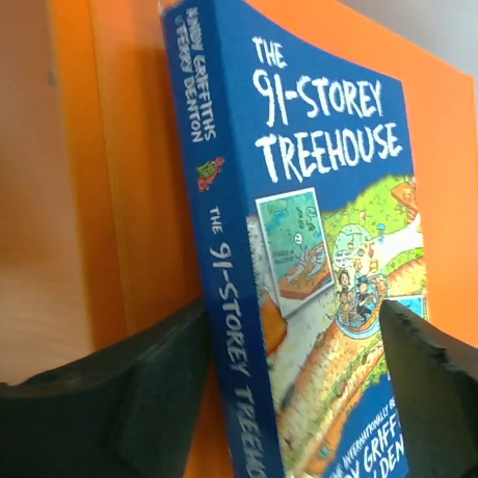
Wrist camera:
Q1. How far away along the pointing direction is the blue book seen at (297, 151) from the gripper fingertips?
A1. Close to 3.6 centimetres.

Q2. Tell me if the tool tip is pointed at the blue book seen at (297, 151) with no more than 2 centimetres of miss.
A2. no

